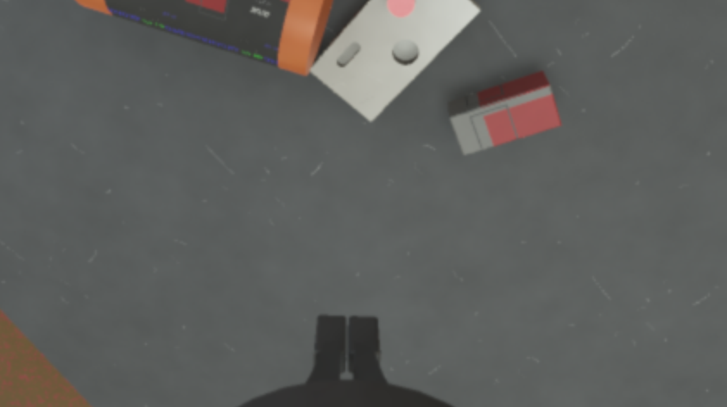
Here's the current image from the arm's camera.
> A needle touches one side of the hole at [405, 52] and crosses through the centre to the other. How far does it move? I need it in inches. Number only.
0.6
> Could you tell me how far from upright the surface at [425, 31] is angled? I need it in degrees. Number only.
90
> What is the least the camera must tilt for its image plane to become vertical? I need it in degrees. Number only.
57
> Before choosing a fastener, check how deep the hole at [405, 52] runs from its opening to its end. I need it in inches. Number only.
0.4
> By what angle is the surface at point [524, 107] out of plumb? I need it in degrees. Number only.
90
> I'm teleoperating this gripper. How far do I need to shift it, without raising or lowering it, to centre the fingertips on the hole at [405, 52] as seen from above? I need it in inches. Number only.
1.1
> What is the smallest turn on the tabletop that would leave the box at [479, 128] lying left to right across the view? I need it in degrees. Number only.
22
